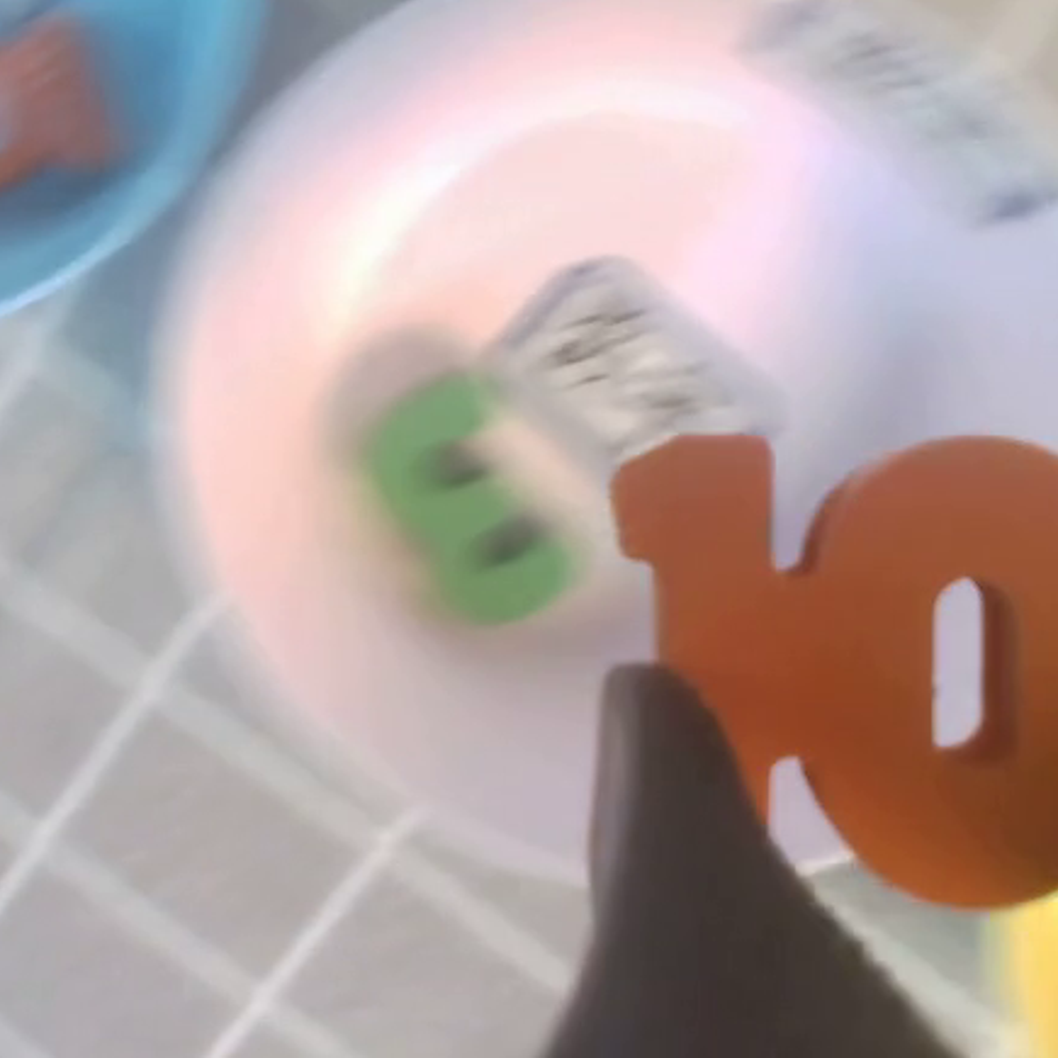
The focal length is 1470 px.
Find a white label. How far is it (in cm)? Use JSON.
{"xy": [835, 42], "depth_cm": 17.7}
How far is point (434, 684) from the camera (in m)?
0.22
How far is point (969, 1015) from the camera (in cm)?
24.2
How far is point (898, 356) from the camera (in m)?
0.21
